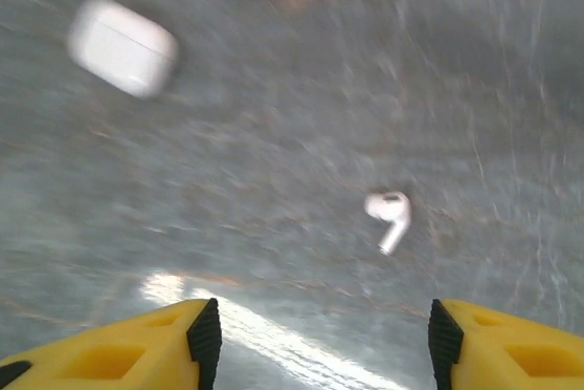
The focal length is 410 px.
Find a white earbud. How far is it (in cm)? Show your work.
Location: (391, 208)
Edge pixels: (383, 194), (400, 240)
Size in the image = √((400 - 383)² + (240 - 194)²) = 49 px
Physical size ≈ 2.7 cm
Depth = focal length × physical size / size in the image = 410 × 2.7 / 49 = 22.6 cm
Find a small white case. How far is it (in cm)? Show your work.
Location: (114, 43)
Edge pixels: (105, 80), (138, 15)
Size in the image = √((138 - 105)² + (80 - 15)²) = 73 px
Physical size ≈ 4.3 cm
Depth = focal length × physical size / size in the image = 410 × 4.3 / 73 = 24.2 cm
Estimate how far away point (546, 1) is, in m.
0.207
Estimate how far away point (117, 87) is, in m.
0.246
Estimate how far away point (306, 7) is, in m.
0.234
